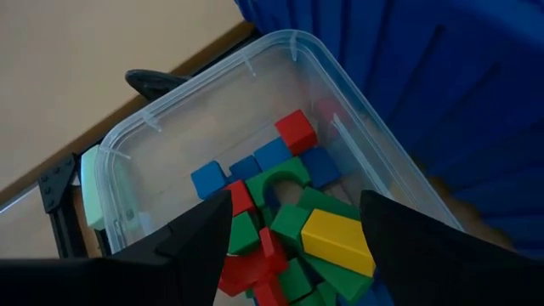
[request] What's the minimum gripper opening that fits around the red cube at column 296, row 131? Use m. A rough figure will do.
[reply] Approximately 0.03 m.
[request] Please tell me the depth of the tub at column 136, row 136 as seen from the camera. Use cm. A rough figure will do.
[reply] Approximately 21 cm.
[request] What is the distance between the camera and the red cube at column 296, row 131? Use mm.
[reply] Approximately 271 mm.
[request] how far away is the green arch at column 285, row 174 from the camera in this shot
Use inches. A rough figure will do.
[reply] Approximately 11 in.
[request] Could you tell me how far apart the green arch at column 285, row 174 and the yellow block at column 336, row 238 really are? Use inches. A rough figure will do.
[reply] Approximately 4 in.
